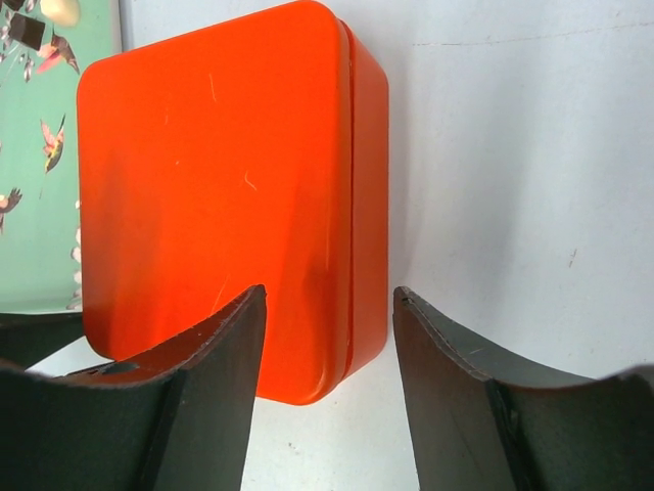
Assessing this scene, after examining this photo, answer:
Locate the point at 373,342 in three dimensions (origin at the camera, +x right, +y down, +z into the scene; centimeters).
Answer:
(2.2, 4.9, 21.0)

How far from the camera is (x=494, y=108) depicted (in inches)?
8.03

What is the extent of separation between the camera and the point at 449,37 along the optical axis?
0.21 m

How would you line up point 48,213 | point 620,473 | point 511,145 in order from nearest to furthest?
point 620,473
point 511,145
point 48,213

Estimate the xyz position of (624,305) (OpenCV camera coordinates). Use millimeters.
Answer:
(133, 26, 179)

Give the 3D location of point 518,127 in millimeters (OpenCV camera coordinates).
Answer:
(94, -60, 199)

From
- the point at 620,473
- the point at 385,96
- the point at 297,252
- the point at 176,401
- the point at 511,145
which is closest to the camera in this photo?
the point at 620,473

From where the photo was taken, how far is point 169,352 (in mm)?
85

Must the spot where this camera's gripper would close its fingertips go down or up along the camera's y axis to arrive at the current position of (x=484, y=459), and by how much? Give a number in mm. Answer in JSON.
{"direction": "down", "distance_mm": 19}

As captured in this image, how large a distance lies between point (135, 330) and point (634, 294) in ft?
0.84

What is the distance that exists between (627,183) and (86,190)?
0.30 metres

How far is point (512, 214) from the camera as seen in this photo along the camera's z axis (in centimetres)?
20.0

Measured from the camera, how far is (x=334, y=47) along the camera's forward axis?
172 millimetres

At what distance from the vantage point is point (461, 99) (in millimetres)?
211

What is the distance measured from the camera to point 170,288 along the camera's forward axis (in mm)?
215

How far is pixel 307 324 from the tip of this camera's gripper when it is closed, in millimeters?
33

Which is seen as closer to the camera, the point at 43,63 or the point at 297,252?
the point at 297,252

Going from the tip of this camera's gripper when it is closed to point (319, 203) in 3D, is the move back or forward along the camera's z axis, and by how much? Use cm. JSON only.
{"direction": "forward", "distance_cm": 2.4}

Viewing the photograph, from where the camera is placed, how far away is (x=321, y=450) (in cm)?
24.9

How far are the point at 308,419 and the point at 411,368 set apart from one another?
0.519 feet

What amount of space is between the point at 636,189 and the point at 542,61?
0.247 feet

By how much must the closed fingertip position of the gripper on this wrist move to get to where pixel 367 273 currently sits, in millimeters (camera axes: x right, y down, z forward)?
(19, -4, 50)

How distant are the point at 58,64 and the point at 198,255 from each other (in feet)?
0.98

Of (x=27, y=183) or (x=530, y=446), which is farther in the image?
(x=27, y=183)

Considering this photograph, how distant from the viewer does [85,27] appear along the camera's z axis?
13.73 inches

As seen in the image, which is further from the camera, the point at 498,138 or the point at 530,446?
the point at 498,138
